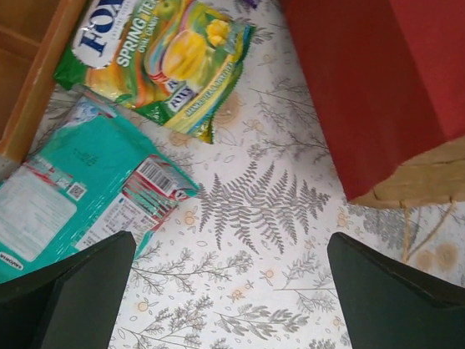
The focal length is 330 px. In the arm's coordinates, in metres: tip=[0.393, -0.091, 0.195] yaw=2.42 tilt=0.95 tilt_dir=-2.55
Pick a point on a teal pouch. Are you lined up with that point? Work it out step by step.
Teal pouch: at (99, 180)
Where the gripper would land, going straight down: (169, 221)
Error right in the image ≈ -0.064 m
Error up in the image ≈ 0.037 m
Image right, in the arm's axes = (cos(yaw), sin(yaw)) = (cos(2.42), sin(2.42)) = (-0.751, 0.661)
Image up, in the arm's axes = (-sin(yaw), cos(yaw)) = (-0.661, -0.751)
Move = error right * image right + error up * image up = -0.064 * (-0.751, 0.661) + 0.037 * (-0.661, -0.751) = (0.024, -0.070) m
New position = tip + move = (0.393, -0.091) + (0.024, -0.070) = (0.417, -0.161) m
Length of the move = sqrt(0.024^2 + (-0.070)^2) = 0.074 m
Lined up (within 0.02 m)? 0.074 >= 0.02, so no
